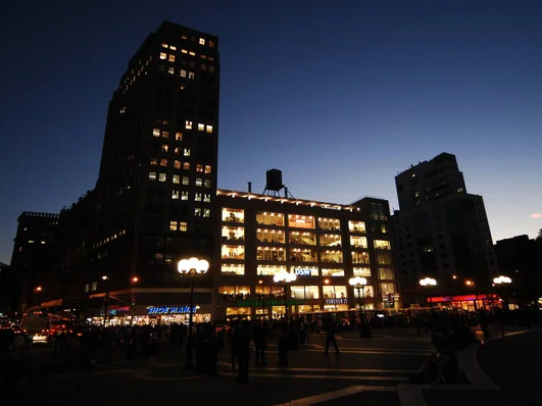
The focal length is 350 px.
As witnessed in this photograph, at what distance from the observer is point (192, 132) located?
67649mm

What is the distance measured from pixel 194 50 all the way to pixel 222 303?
53.8 meters

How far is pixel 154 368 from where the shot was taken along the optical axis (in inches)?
571

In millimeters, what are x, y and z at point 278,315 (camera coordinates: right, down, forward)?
(1222, 19331, 59886)

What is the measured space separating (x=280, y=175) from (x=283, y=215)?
9648mm

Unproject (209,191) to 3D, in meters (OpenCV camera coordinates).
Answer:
(-11.29, -2.13, 64.72)

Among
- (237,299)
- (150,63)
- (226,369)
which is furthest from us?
(150,63)

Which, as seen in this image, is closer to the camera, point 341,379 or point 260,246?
point 341,379

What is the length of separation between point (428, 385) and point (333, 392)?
245cm

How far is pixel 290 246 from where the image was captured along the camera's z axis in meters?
67.8

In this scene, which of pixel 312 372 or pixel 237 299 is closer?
pixel 312 372

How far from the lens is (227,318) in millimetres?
57715

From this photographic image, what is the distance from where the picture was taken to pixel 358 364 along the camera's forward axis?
42.0 ft

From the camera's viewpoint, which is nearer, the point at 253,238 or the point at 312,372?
the point at 312,372

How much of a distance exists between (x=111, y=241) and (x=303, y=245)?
36.1 m

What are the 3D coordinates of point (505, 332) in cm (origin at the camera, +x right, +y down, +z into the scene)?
(1561, 860, 2307)

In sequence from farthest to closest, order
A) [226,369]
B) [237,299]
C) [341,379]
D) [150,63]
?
[150,63], [237,299], [226,369], [341,379]

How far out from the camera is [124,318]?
174ft

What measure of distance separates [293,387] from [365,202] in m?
73.0

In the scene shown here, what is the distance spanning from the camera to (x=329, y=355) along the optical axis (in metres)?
15.8

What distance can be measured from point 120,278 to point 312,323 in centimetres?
3546

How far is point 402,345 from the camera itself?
18.9m

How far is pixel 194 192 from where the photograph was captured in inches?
2499
